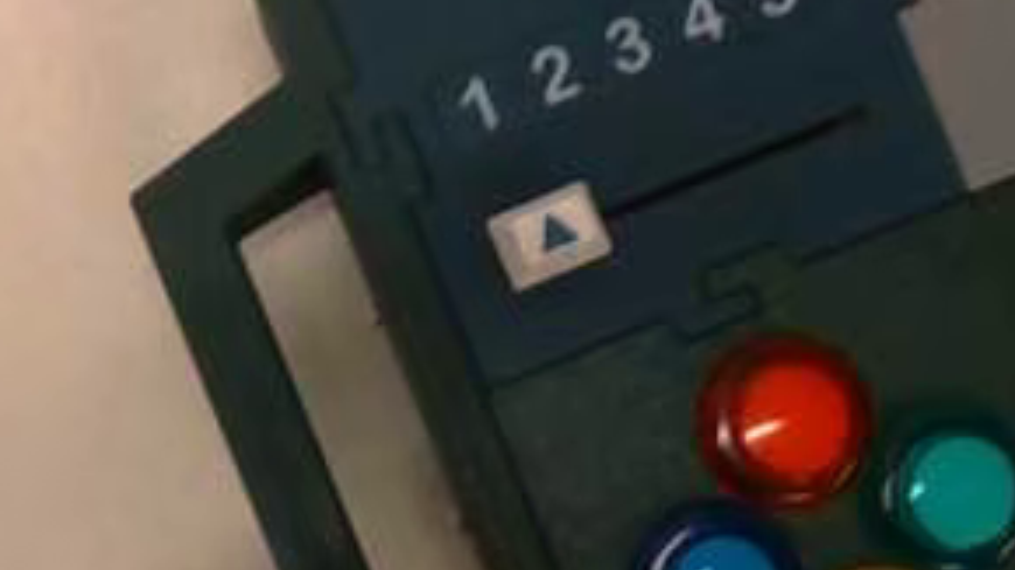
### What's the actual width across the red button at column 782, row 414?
0.030 m

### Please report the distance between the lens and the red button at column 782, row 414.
0.273 m

